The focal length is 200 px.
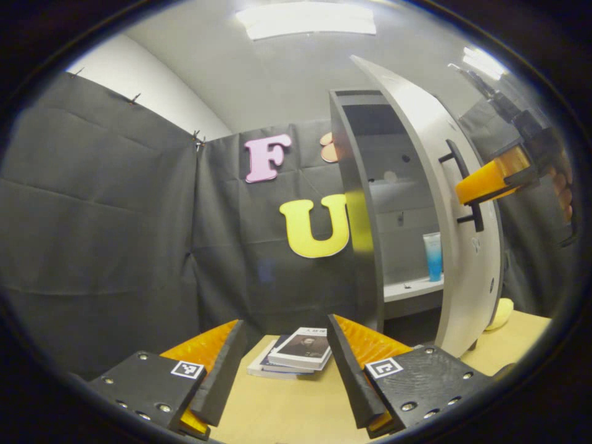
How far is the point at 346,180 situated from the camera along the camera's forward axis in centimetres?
62.9

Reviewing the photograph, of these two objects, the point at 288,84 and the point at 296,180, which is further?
the point at 288,84

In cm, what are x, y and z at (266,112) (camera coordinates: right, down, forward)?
(-36.4, -165.8, 223.0)

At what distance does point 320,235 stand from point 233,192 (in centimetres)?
54.4

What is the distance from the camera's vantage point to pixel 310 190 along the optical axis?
99.3 cm

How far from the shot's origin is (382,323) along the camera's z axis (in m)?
0.358

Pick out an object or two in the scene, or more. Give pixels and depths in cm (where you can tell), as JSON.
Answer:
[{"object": "shelf", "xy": [411, 288], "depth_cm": 38.9}, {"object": "table", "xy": [286, 407]}]

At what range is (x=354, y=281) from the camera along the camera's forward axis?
85.1cm

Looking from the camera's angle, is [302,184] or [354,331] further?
[302,184]

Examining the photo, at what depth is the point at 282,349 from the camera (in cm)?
52.7

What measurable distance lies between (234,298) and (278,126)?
3.945 feet

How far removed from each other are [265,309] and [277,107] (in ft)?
8.294

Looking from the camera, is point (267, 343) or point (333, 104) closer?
point (333, 104)

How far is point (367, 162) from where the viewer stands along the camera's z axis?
0.739 metres

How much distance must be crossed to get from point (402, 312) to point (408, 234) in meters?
0.336

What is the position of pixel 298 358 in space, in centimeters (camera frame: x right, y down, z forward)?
(1.5, 46.0, 45.4)

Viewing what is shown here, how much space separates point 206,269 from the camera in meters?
0.928

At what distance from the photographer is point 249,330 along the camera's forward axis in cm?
87.9
